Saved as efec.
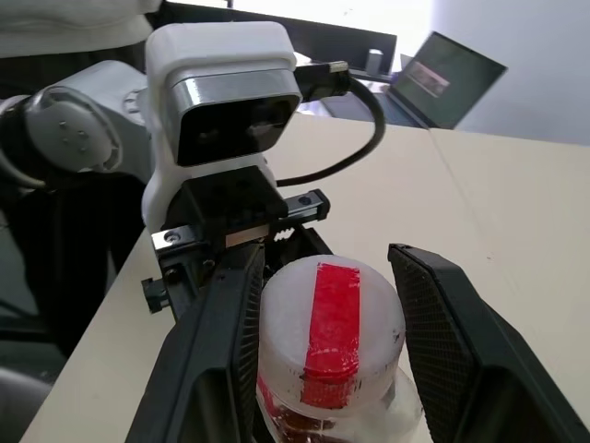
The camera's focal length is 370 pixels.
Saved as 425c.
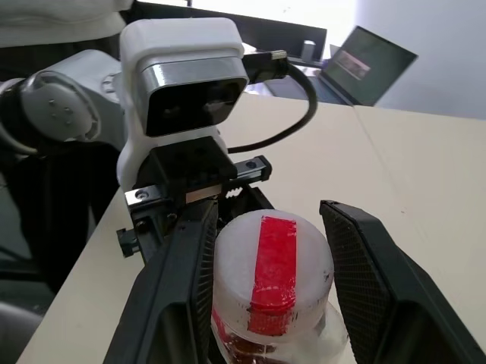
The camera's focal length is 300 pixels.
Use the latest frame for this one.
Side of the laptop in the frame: right.
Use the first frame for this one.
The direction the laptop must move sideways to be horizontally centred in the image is left.
